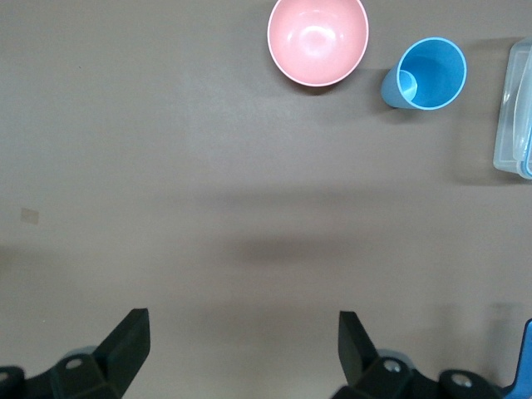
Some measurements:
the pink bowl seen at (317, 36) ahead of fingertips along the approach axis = 33 centimeters
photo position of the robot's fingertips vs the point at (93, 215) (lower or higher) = lower
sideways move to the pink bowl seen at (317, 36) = 8 centimeters to the right
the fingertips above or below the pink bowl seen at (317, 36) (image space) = below
